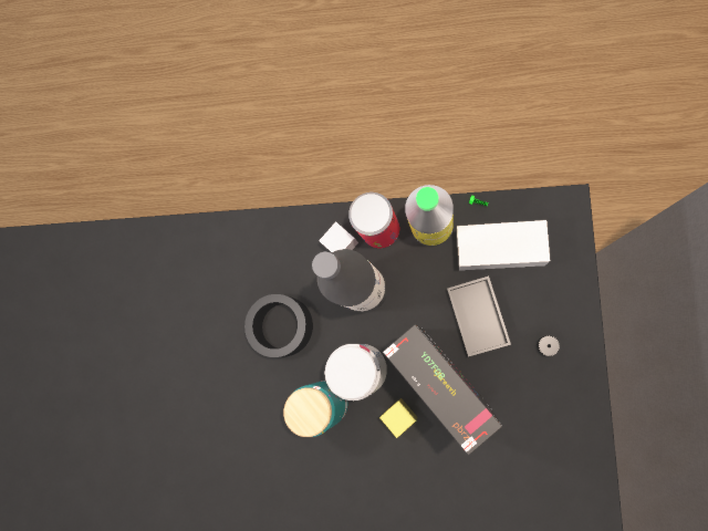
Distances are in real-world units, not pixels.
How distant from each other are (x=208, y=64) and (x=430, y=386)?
1.802m

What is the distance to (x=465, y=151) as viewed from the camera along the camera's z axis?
73.79 inches

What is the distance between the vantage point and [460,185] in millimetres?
1860

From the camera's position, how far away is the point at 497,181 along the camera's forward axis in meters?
1.840

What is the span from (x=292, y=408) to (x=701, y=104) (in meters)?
1.719

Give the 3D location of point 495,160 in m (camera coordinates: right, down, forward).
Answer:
(0.478, -0.354, 1.851)

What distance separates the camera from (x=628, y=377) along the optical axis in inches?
56.31

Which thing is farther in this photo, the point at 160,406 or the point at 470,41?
the point at 470,41

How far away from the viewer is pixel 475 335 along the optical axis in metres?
0.883

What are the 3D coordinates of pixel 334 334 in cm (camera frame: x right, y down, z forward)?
(-3.2, 11.6, 92.7)

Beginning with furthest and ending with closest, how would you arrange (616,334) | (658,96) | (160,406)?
1. (658,96)
2. (616,334)
3. (160,406)

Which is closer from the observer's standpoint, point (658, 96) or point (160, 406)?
point (160, 406)

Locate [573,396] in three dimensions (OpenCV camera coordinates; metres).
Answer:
(0.342, 0.204, 0.847)

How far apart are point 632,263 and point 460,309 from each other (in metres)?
0.698

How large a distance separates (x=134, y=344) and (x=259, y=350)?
252mm

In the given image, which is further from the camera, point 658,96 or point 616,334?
point 658,96

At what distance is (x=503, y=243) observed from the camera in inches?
33.40

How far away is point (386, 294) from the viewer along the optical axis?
0.913 meters

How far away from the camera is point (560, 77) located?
185.2cm

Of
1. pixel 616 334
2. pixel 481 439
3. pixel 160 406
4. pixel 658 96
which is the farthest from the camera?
pixel 658 96

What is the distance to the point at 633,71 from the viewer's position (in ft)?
5.943

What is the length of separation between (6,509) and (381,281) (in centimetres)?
77.7

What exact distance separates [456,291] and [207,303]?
431 mm
